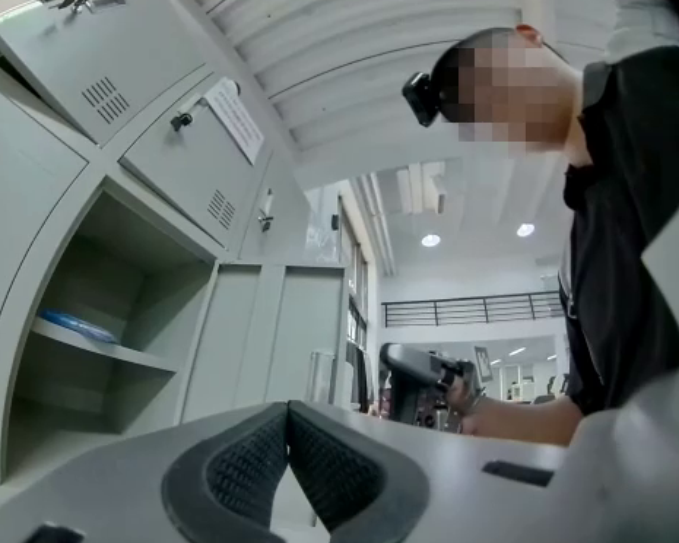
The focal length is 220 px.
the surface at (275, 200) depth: 63.8 cm
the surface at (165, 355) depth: 34.4 cm
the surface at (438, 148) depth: 148.3 cm
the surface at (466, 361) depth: 27.5 cm
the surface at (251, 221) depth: 51.7 cm
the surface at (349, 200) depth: 447.9 cm
